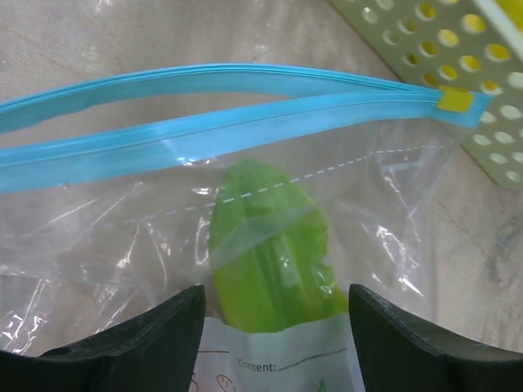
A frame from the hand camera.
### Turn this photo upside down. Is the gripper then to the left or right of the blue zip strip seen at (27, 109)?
left

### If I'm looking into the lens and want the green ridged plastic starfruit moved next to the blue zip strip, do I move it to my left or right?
right

